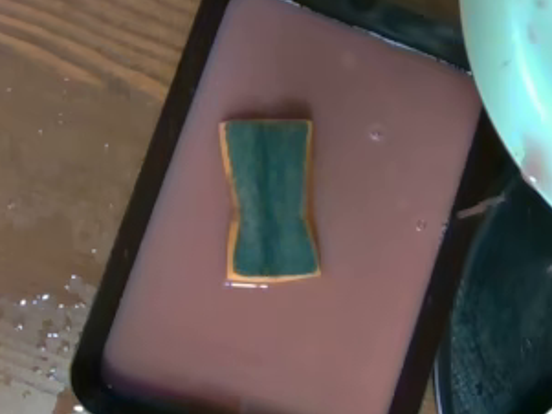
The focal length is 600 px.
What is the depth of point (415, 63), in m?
0.375
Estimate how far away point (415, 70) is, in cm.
37.5
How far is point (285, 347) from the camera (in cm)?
35.9
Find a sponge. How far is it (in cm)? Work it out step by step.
Pixel: (270, 202)
Opposite edges: (265, 120), (273, 279)
Size in the image = sqrt((273 - 265)^2 + (279 - 120)^2) = 159 px
True size: about 9.5 cm
Depth = focal length * true size / size in the image = 600 * 9.5 / 159 = 35.8 cm
